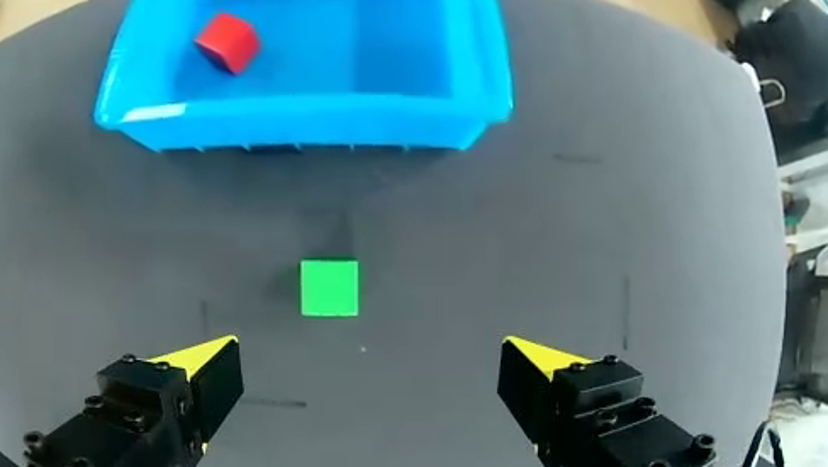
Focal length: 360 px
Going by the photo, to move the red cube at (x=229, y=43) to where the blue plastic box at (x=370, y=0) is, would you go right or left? Right
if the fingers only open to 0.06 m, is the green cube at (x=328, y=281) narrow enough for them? Yes
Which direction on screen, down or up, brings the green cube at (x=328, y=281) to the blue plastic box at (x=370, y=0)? Up
